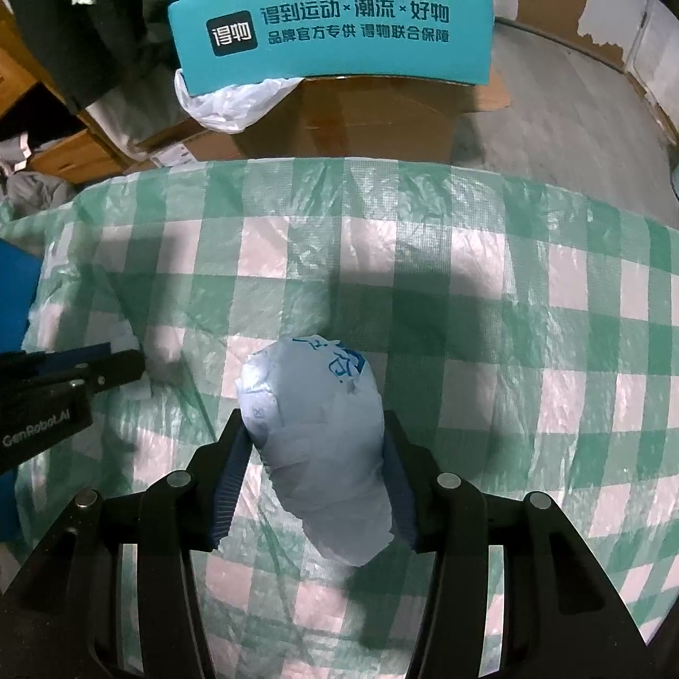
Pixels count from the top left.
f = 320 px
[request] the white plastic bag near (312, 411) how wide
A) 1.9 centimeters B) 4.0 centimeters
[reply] B
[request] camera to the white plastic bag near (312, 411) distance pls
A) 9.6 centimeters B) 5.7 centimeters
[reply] A
